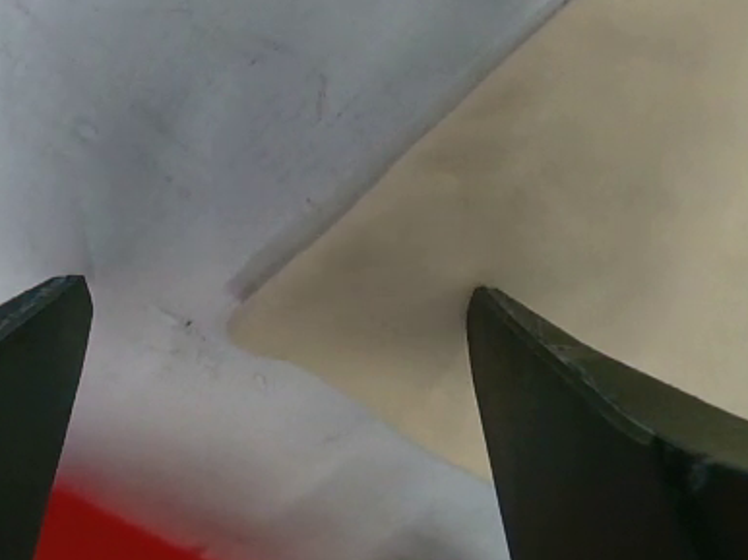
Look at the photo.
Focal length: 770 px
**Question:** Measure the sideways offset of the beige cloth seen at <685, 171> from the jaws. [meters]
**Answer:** Probably 0.072 meters to the right.

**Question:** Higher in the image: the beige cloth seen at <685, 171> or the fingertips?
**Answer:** The beige cloth seen at <685, 171> is higher in the image.

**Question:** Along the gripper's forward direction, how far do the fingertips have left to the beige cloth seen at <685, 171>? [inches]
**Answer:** Close to 0.4 inches.

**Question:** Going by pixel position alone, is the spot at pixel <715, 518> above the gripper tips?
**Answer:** No.

